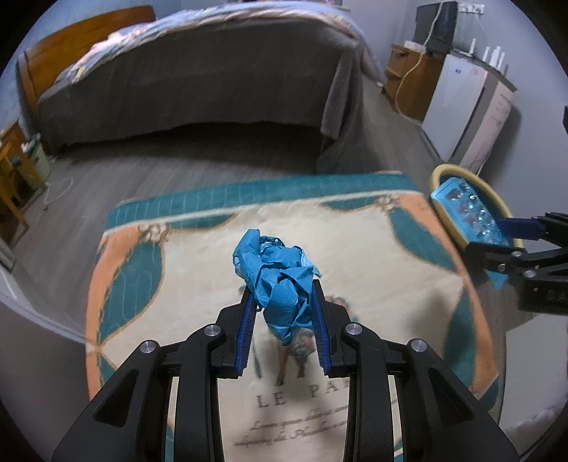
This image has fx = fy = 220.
Operator: From where this photo was taken, how far away is the horse-print rug near column 373, row 256?
Robot: Close to 0.248 meters.
Operator: I need to know if the crumpled blue glove near column 279, row 281 is closer than 0.06 meters to the camera. Reply YES or NO.
Robot: NO.
Operator: What is the distance between the camera and pixel column 364, row 103?
Robot: Estimated at 1.187 meters.
Operator: Estimate depth: pixel column 199, row 310.
Robot: Estimated at 0.203 meters.
